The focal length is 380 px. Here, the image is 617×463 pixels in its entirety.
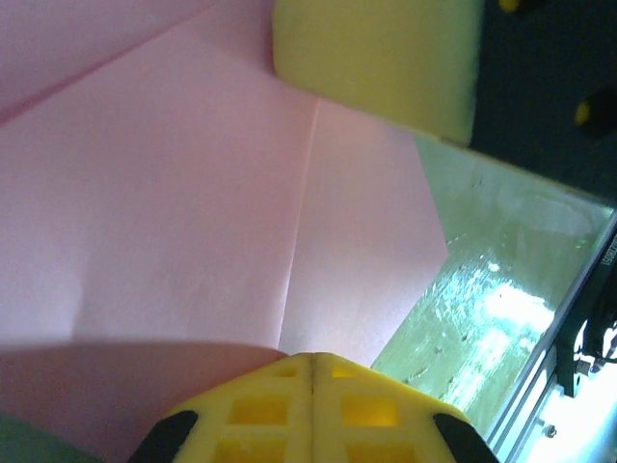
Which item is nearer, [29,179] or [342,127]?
[29,179]

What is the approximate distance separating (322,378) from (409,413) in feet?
0.06

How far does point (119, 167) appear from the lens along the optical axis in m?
0.06

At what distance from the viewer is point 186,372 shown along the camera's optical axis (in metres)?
0.07

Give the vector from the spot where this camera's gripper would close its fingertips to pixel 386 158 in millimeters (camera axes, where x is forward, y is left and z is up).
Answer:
(4, -19, 49)

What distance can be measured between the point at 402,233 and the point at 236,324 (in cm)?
5.6

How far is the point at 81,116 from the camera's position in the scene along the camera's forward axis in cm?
5.4

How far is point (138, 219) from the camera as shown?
0.06m

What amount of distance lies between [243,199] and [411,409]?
4.9 centimetres

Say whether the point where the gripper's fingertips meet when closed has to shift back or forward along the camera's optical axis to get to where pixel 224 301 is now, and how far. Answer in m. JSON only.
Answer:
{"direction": "back", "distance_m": 0.020}

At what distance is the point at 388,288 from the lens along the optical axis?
0.11 metres

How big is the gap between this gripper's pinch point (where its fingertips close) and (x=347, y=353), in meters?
0.01

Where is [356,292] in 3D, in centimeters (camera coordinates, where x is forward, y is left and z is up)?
(10.2, -1.3, -1.7)

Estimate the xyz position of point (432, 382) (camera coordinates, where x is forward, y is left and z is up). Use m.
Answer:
(0.142, -0.047, -0.057)

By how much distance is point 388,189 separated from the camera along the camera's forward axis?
103 millimetres

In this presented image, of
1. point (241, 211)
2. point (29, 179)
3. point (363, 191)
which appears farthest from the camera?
point (363, 191)

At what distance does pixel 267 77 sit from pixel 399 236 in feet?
0.20

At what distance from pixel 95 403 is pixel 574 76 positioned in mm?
84

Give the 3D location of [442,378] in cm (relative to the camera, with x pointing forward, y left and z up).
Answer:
(14.7, -5.3, -5.8)

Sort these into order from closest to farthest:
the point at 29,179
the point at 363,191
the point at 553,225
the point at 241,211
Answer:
the point at 29,179 → the point at 241,211 → the point at 363,191 → the point at 553,225

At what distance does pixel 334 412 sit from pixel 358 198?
50 millimetres

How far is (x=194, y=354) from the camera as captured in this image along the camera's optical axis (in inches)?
2.88

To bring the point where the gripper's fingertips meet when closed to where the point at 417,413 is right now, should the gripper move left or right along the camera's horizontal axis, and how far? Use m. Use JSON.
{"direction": "right", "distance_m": 0.017}

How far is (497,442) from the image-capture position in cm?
21.0

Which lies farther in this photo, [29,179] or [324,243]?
[324,243]

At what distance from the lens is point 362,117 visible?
0.297 feet

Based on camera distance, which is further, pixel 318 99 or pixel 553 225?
pixel 553 225
